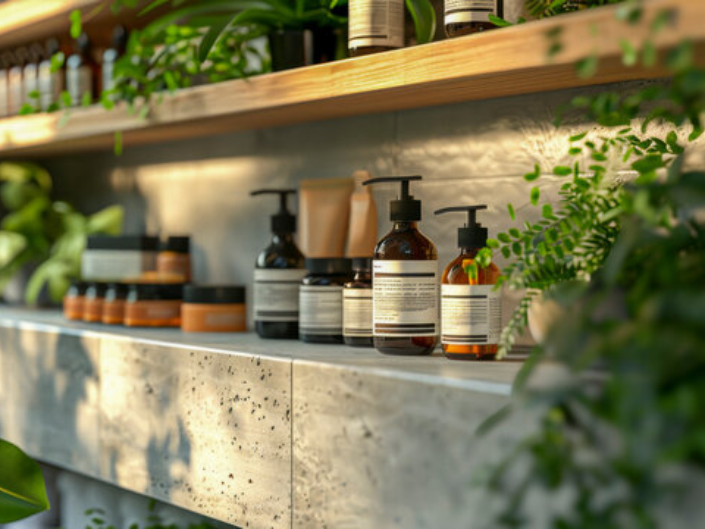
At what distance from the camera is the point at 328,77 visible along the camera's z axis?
127 cm

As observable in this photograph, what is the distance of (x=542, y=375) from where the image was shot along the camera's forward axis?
2.67 feet

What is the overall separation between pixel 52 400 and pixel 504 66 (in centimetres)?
93

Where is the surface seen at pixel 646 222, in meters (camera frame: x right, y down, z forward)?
(0.22, -0.03, 0.72)

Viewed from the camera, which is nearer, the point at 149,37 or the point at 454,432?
the point at 454,432

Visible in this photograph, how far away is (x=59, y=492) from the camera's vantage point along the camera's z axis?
77.0 inches

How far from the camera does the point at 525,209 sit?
127cm

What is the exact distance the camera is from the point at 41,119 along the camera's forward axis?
190cm

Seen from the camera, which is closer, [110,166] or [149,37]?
[149,37]

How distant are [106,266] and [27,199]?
526mm

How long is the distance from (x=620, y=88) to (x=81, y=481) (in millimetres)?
1293

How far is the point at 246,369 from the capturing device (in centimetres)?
118

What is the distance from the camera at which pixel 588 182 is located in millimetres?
998

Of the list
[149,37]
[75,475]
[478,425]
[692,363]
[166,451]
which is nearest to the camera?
[692,363]

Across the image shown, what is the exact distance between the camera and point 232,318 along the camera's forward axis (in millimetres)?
1506

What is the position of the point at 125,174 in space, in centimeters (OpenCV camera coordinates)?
(-49, -19, 206)

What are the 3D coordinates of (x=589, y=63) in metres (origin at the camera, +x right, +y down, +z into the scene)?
(0.18, -0.15, 0.73)

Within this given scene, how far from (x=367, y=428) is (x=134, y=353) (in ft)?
1.61

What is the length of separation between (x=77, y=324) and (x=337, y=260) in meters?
0.58

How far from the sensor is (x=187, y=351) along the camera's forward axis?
4.18 feet

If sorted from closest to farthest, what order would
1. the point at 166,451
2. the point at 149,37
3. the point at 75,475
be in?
the point at 166,451 < the point at 149,37 < the point at 75,475

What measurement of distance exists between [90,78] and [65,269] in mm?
382
